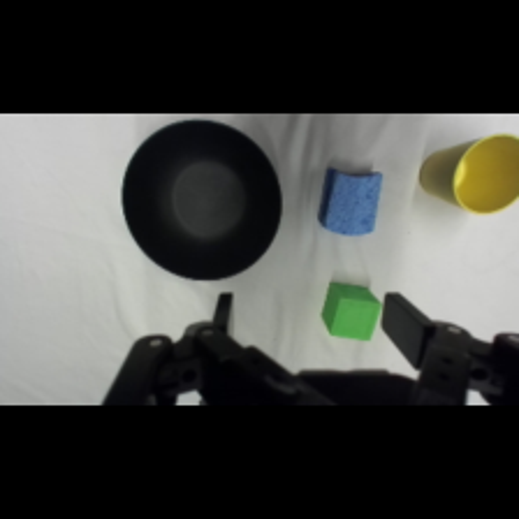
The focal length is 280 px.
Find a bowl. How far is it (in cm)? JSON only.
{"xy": [202, 200], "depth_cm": 36.4}
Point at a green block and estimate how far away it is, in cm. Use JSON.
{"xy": [351, 311], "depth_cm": 36.4}
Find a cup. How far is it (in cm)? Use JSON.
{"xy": [478, 174], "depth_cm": 33.6}
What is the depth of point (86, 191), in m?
0.364
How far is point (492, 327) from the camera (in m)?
0.427
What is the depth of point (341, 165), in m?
0.355
